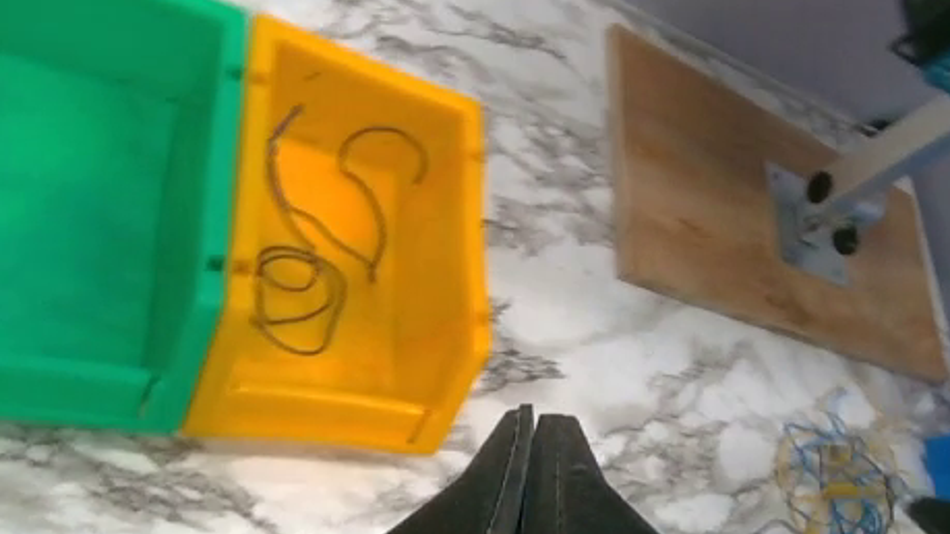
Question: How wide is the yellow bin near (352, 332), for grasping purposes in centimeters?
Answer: approx. 12 centimetres

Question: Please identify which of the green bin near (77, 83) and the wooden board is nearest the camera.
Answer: the green bin

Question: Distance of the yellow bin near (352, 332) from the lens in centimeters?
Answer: approx. 42 centimetres

